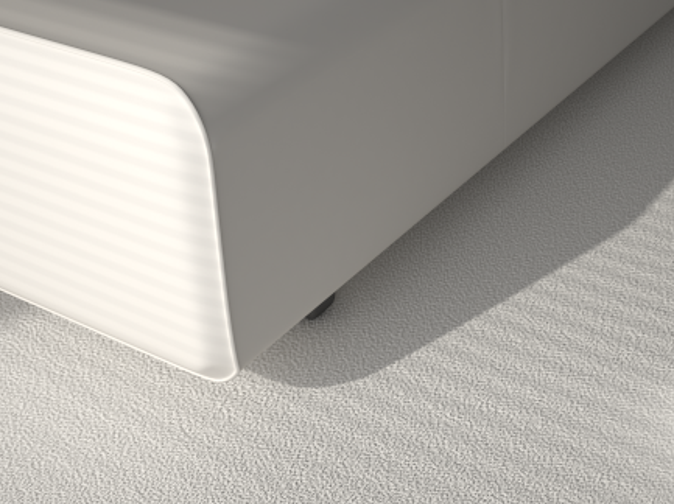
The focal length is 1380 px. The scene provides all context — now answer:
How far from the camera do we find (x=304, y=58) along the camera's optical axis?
5.68ft

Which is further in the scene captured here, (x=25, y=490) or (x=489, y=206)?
(x=489, y=206)

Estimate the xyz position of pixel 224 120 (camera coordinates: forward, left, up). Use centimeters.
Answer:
(163, 13, 15)

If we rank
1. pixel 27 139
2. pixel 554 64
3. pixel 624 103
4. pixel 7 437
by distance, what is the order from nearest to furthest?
pixel 27 139
pixel 7 437
pixel 554 64
pixel 624 103

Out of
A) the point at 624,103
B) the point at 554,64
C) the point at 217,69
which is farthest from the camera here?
the point at 624,103

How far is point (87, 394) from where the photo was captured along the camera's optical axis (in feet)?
6.46

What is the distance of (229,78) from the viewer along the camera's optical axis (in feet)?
5.40

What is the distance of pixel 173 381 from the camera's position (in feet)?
6.49

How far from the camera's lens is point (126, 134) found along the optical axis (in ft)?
5.44

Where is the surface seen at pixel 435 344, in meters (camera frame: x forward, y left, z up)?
(2.00, -0.14, -0.13)

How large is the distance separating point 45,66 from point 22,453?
51 cm

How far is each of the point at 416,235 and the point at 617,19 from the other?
58 cm

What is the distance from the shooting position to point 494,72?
212 cm

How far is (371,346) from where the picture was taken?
2.01 m

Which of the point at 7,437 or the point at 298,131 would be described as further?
the point at 7,437

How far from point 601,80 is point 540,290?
28.5 inches

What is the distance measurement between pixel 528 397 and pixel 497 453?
116 mm

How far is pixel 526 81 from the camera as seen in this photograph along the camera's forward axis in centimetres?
222

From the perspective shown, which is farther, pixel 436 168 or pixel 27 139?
pixel 436 168

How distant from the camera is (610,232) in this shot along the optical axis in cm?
221

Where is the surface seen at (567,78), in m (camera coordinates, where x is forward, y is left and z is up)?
(2.35, -0.40, 0.30)

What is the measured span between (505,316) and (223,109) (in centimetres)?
62

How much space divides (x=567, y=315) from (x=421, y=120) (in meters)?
0.35
